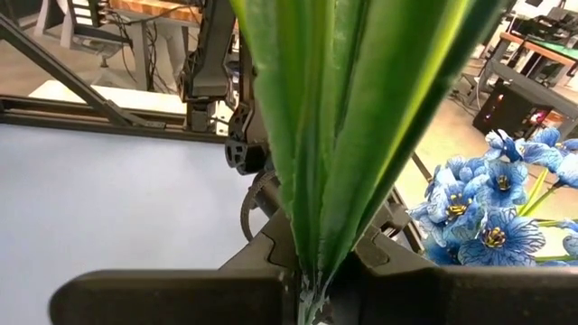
the surface at (407, 146) z-depth: 2.4 in
the surface at (340, 269) depth value: 3.0 in
the surface at (108, 214) behind the surface at (343, 26) (depth): 14.3 in
the surface at (71, 169) depth value: 18.5 in
closest to lens, the surface at (222, 97) or the surface at (126, 239): the surface at (126, 239)
